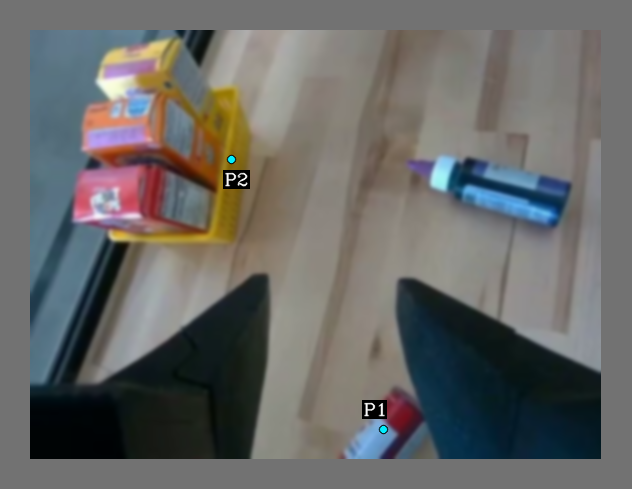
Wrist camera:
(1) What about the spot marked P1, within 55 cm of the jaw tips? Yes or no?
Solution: Yes
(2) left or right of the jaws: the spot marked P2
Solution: Left
